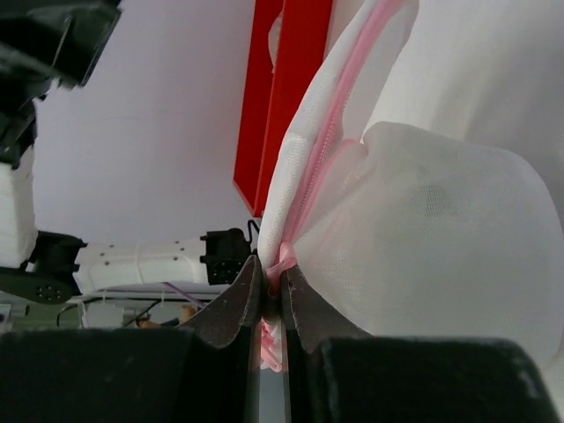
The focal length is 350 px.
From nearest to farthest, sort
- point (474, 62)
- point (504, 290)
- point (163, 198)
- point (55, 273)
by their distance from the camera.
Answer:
point (504, 290), point (474, 62), point (55, 273), point (163, 198)

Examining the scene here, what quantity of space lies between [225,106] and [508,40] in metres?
0.653

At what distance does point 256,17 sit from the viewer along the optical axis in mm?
738

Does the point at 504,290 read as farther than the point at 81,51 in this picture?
No

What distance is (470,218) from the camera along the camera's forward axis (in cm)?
18.3

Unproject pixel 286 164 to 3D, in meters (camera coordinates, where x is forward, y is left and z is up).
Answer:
(0.115, -0.002, 0.017)

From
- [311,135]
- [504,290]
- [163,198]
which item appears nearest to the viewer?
[311,135]

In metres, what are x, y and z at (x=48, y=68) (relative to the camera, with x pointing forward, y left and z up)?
(0.265, 0.181, 0.113)

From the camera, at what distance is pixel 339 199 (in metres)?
0.180

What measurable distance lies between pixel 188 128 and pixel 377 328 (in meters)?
0.722

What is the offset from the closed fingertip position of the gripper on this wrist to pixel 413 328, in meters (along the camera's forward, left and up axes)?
(0.030, -0.072, -0.039)

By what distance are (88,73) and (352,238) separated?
24.7cm

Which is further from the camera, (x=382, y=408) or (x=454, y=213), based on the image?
(x=454, y=213)

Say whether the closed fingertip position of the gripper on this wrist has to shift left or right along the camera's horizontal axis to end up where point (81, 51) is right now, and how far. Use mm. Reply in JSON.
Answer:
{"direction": "left", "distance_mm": 147}

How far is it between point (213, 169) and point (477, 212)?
2.367 feet

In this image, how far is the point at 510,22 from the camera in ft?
0.739

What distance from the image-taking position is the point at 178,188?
83.7 centimetres

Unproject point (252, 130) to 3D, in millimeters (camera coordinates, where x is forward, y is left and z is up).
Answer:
(807, 69, 195)

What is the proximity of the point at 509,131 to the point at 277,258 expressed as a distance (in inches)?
7.44

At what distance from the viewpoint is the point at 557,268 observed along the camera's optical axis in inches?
6.99

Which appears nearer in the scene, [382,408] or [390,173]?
[382,408]

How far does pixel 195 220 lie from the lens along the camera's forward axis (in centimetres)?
87.5

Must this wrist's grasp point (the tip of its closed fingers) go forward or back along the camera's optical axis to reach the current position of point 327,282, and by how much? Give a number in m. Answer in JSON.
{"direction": "forward", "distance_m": 0.022}

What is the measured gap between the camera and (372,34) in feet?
0.364

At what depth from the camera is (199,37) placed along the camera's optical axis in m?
0.737

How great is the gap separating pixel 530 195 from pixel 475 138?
78 millimetres

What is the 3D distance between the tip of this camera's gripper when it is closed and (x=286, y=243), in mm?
26
